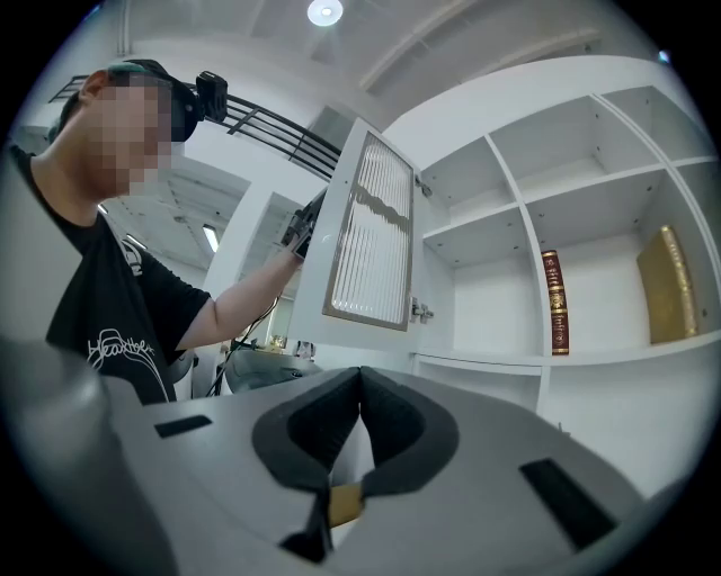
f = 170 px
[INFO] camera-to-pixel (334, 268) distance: 29 cm
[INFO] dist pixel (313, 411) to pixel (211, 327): 39 cm
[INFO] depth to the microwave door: not in view
